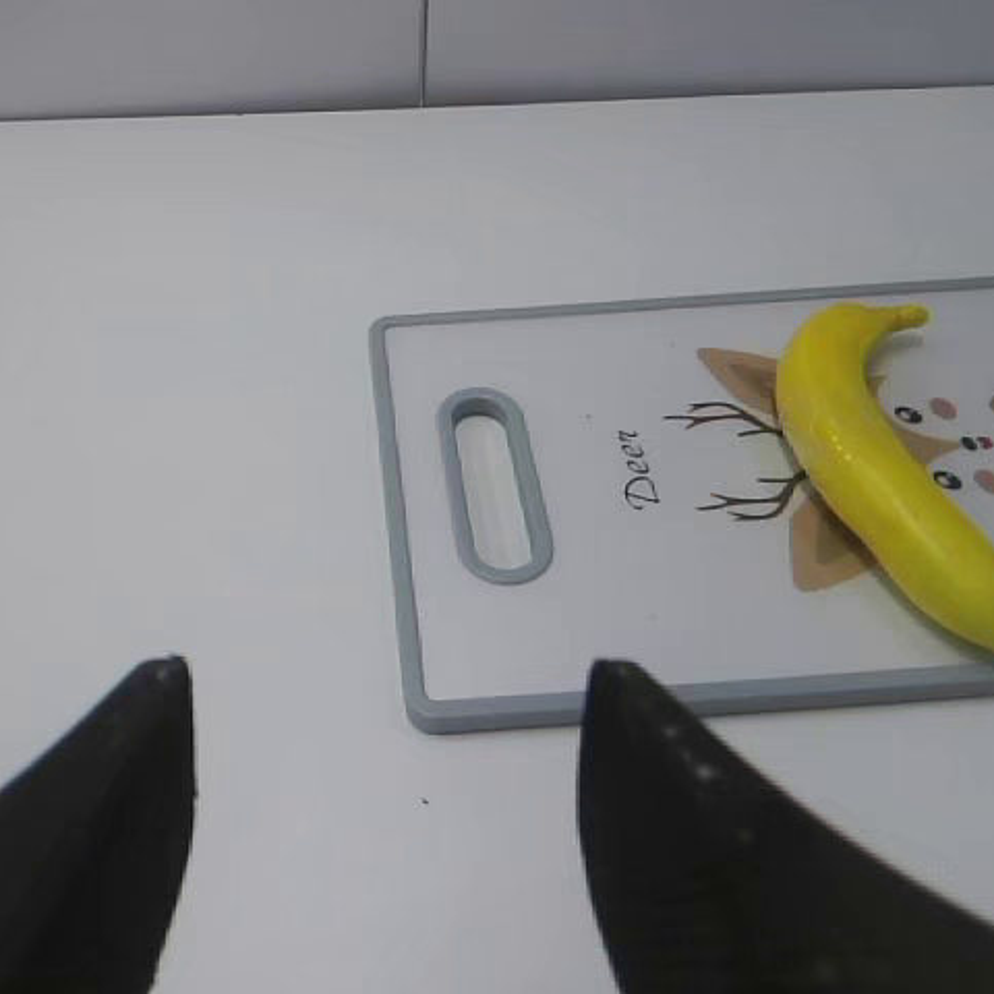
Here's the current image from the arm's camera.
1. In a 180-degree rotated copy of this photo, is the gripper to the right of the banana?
Yes.
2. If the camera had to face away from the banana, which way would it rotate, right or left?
Left.
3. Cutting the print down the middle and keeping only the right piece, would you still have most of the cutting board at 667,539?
Yes.
